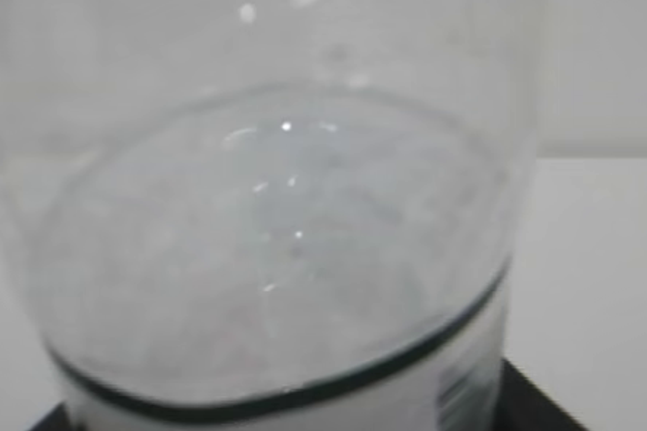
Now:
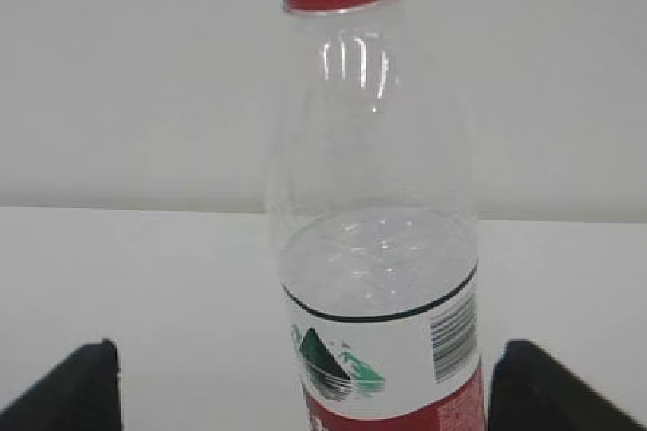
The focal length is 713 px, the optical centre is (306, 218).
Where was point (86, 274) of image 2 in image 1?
out of view
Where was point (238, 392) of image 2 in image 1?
[14, 384]
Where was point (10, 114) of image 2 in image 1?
out of view
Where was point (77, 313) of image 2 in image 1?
out of view
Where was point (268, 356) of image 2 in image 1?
[56, 336]
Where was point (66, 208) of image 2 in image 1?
out of view
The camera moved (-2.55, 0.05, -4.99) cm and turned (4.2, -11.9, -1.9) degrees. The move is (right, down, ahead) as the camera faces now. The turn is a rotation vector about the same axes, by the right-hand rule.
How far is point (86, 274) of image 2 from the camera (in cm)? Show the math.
Match in image 1: out of view, so can't triangulate
Estimated depth ~ 47.8 cm
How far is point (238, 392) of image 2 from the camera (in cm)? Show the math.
Match in image 1: (14, 384)
Lens distortion: small
Without the rotation = (14, 384) rotated by (-4.2, 11.9, 1.9) degrees = (166, 421)
Shift in x = 166 - 238 = -72 px
Pixels from centre = 166 - 306 = -140 px
Depth = (focal length * move right - pixels from centre * move ahead) / shift = (713 * (-2.55) - (-140) * (-4.99)) / (-72) = (-1818.15 - 698.6) / (-72) = -2516.75 / (-72) = 35.0 cm
